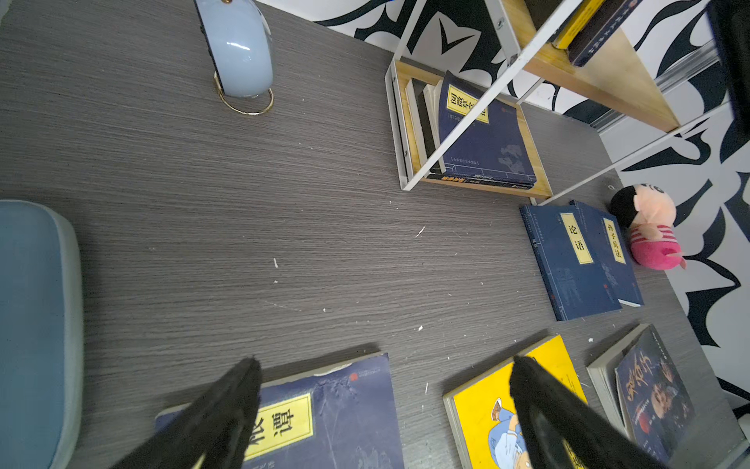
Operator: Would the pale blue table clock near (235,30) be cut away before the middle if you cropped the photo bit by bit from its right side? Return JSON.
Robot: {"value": "no"}
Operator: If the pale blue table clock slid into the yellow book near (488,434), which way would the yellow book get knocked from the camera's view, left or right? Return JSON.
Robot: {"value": "right"}
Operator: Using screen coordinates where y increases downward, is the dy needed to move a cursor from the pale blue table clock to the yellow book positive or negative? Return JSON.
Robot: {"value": "positive"}
